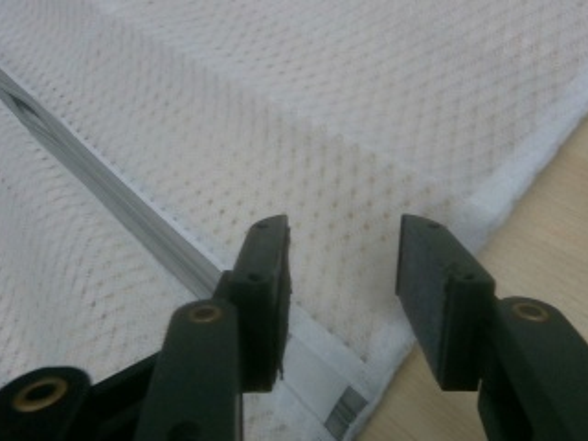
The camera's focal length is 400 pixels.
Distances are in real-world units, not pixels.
Input: Judging from the image, how far is pixel [24, 166] from pixel [333, 78]? Reply in plain English.
Output: It's about 162 mm.
Input: how far pixel [43, 151] from pixel [429, 22]
Reply in plain English.
Output: About 200 mm, straight-line.
Input: Work out which of pixel [434, 127] and pixel [24, 166] is closer to the camera. Reply in plain English.
Output: Going with pixel [434, 127].
